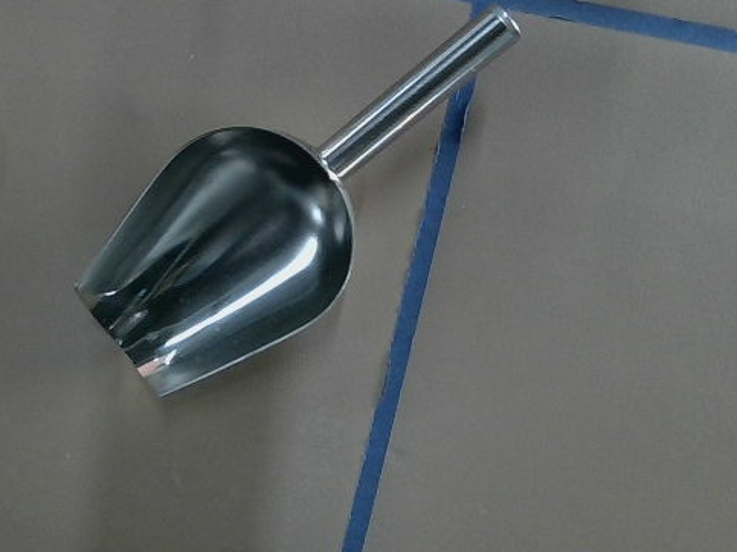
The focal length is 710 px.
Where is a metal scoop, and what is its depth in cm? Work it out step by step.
Pixel: (232, 252)
Edges: (116, 341), (513, 21)
Size in the image = sqrt((513 - 116)**2 + (341 - 21)**2) = 510 px
Physical size ~ 23.7 cm
Depth = focal length * physical size / size in the image = 710 * 23.7 / 510 = 33.0 cm
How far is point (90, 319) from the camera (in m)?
0.37
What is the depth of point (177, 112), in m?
0.36
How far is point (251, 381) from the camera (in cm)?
35.9
